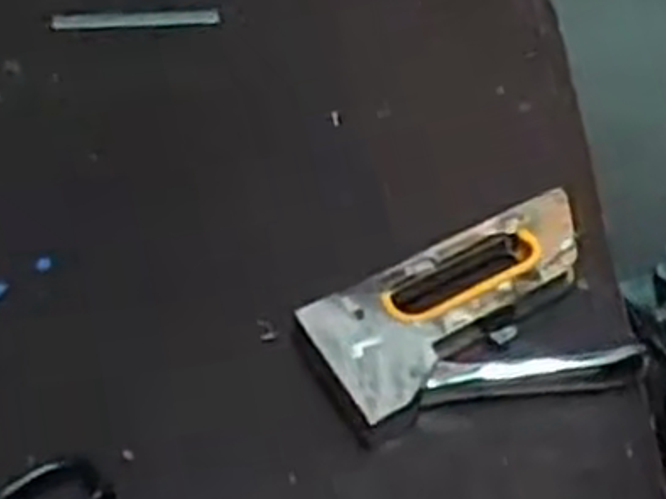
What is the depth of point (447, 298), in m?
0.637
